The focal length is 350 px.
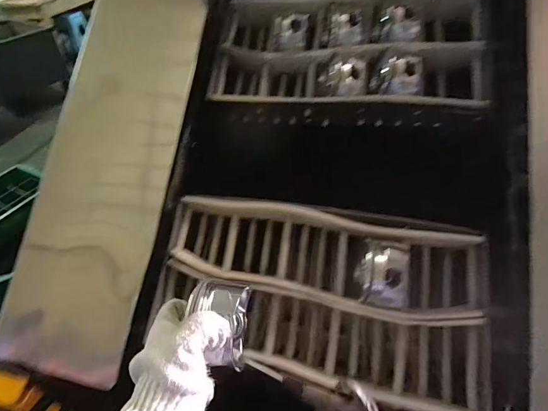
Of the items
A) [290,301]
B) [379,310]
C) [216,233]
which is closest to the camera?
[379,310]

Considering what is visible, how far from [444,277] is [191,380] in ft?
1.221

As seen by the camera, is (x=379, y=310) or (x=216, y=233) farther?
(x=216, y=233)

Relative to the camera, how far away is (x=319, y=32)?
2.022 feet

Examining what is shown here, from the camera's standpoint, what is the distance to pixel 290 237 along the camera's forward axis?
0.537 meters

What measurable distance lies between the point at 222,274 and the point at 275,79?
1.176 ft

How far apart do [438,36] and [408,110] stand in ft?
0.553

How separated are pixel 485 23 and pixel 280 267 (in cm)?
47.5

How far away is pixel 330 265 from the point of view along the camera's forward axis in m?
0.530

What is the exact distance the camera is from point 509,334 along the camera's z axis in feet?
1.481

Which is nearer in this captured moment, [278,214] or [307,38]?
[278,214]

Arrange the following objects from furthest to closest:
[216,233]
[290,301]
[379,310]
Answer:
[216,233]
[290,301]
[379,310]

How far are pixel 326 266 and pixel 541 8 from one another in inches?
26.79

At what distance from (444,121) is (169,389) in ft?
1.663

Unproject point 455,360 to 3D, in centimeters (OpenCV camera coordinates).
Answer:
(22.9, 19.6, 47.1)

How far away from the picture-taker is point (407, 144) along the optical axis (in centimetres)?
58.8

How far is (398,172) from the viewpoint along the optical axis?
0.611 m

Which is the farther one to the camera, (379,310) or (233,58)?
(233,58)

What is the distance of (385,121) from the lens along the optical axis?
586mm

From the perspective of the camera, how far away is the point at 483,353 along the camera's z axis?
0.431m

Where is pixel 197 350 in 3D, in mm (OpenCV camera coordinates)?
(-67, 126, 303)

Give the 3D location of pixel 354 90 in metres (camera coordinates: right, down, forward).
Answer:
(0.121, -0.175, 0.547)

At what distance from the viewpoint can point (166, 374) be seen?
0.939ft
